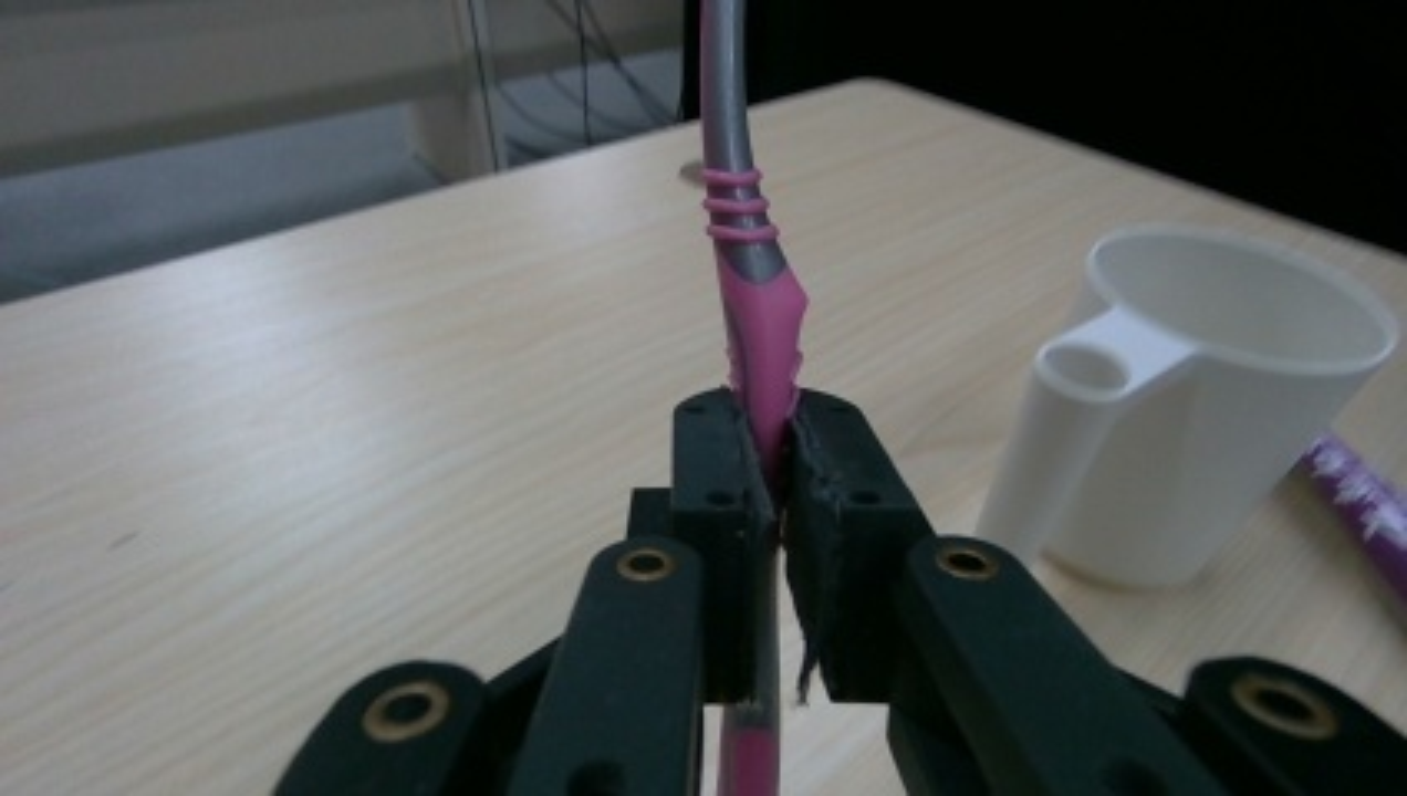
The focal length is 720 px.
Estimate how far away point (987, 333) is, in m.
0.355
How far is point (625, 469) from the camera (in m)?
0.279
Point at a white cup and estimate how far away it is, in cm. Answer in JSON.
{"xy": [1189, 426], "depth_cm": 19.2}
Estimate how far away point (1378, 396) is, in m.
0.326
